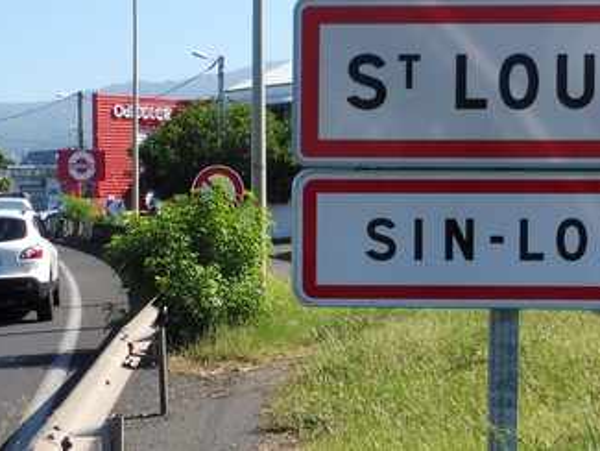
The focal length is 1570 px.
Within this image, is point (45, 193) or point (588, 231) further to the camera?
point (45, 193)

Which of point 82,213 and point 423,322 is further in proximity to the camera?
point 82,213

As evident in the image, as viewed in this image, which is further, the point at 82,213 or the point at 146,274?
the point at 82,213

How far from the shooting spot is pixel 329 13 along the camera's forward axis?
2.91m

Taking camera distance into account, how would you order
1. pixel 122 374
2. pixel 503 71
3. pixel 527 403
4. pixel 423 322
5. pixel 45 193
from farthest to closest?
pixel 45 193 → pixel 423 322 → pixel 122 374 → pixel 527 403 → pixel 503 71

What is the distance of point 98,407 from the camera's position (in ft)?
28.0

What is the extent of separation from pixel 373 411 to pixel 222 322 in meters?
6.35

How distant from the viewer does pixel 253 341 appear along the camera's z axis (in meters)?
14.0

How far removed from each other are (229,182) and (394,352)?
585cm

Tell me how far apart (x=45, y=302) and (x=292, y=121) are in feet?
53.9

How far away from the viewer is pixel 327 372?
34.2 ft

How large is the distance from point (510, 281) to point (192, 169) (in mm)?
51076

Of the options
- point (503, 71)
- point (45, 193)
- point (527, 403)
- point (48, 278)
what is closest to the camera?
point (503, 71)

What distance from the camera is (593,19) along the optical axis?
2897mm

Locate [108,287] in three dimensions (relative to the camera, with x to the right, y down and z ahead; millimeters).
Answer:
(-3217, 1037, 26133)

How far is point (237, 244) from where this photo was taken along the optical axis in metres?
14.8

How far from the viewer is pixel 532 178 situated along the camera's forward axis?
293 cm

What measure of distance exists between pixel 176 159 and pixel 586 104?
51.4 metres

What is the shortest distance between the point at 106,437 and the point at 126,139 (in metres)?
57.4

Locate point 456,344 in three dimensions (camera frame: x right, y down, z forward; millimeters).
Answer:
(1097, 835, 11057)

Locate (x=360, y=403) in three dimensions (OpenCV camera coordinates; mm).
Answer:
(328, 965, 8513)

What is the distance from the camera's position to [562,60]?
2904 millimetres

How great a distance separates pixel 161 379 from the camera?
10.1 meters
